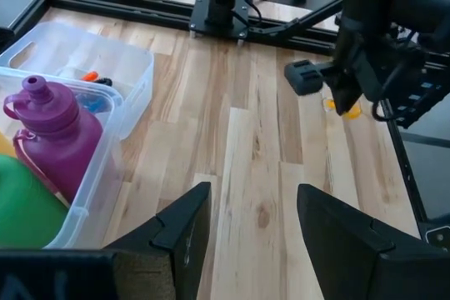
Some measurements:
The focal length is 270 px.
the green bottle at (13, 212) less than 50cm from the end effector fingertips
yes
